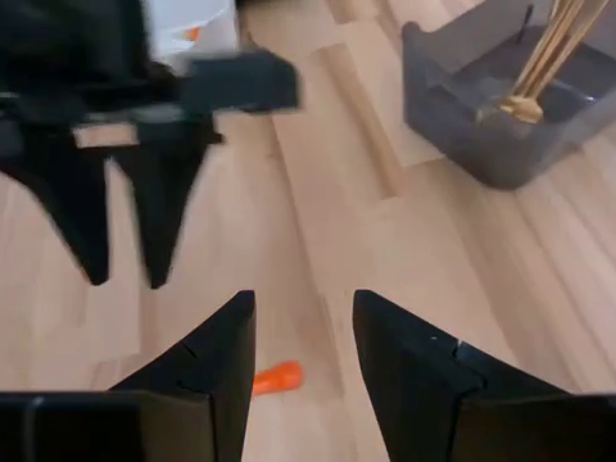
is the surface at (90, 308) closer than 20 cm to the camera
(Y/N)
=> N.
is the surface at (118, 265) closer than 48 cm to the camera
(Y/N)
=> Y.
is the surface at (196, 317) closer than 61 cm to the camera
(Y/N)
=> Y.
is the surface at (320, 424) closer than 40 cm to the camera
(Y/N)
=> Y.
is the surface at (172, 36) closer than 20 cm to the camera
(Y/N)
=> N.
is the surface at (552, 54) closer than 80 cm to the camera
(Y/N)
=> Y.
